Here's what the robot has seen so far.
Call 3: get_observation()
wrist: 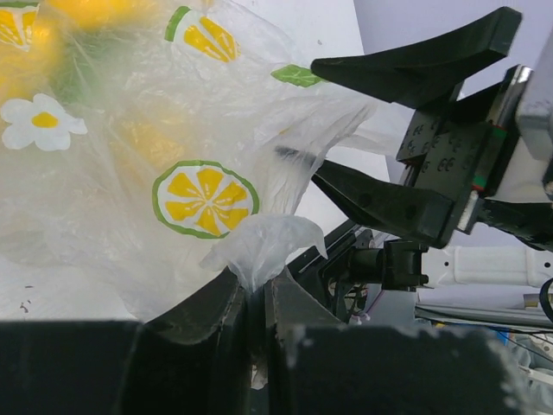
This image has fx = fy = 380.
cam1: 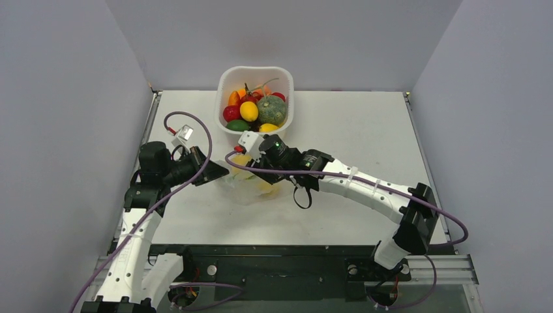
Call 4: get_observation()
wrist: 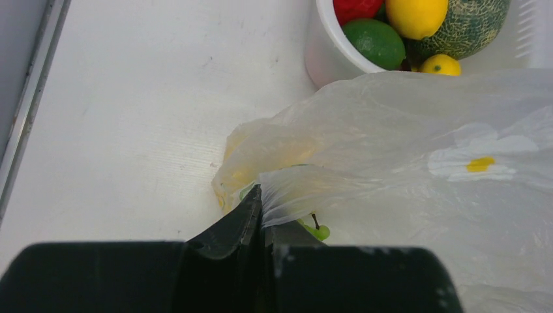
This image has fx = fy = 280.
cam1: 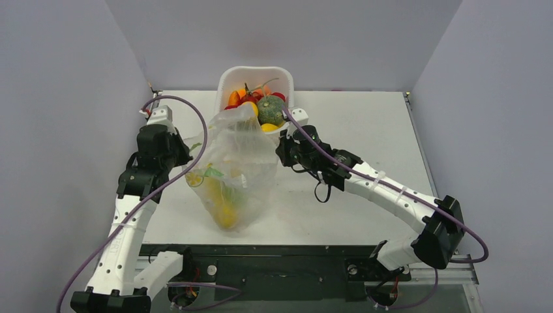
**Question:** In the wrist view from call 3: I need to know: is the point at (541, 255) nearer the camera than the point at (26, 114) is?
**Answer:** nope

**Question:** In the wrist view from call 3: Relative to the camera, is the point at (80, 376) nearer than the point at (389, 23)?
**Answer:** yep

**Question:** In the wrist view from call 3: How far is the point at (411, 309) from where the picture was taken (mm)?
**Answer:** The depth is 896 mm.

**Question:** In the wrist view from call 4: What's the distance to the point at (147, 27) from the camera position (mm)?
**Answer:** About 392 mm.

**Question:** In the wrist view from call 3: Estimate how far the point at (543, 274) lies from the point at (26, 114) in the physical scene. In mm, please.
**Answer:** Roughly 571 mm.

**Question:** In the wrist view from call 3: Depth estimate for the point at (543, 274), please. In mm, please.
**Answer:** Around 470 mm.

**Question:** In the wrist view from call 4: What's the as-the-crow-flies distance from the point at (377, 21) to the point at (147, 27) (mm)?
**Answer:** It comes to 305 mm.

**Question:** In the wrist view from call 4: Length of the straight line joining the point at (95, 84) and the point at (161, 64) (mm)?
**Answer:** That's roughly 90 mm.

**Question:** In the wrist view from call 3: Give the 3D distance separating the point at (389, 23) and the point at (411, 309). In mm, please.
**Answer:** They're about 648 mm apart.

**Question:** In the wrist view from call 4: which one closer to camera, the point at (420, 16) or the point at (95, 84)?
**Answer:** It looks like the point at (420, 16) is nearer.

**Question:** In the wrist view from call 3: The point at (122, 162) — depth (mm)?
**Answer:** 270 mm.

